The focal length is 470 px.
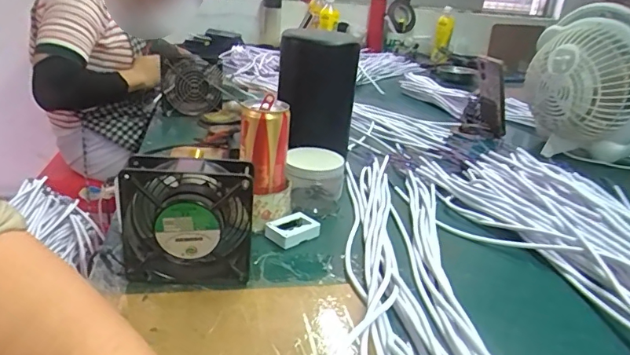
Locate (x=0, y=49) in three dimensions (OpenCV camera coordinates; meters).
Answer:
(-1.135, -0.463, 1.709)

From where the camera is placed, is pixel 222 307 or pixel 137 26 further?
pixel 137 26

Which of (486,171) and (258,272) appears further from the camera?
(486,171)

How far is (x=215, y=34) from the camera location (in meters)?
1.718

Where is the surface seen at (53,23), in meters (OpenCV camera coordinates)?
(-0.562, -0.329, 1.016)

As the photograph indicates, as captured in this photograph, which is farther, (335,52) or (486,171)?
(486,171)

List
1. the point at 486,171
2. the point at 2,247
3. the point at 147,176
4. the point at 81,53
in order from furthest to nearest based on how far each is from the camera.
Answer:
the point at 81,53 → the point at 486,171 → the point at 147,176 → the point at 2,247

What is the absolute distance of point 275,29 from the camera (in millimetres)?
1795

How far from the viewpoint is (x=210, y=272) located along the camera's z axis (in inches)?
18.64

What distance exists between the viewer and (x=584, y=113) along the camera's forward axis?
0.803 metres

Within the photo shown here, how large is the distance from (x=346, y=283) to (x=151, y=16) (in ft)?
3.344

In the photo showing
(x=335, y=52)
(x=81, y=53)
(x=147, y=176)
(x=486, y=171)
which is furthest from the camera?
(x=81, y=53)

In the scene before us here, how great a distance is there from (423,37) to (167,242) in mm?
1598

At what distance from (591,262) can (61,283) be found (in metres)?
0.508

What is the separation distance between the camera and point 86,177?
1.255m

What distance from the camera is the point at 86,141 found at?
4.014ft

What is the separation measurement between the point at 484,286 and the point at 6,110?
1.864 metres

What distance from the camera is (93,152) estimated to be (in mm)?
1229

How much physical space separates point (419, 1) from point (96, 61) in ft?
4.095

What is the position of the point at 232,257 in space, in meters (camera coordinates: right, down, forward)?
(-0.082, 0.080, 0.474)

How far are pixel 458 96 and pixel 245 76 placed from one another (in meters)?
0.571

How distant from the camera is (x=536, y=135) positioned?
1.017 m

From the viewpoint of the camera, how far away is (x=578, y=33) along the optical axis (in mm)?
852
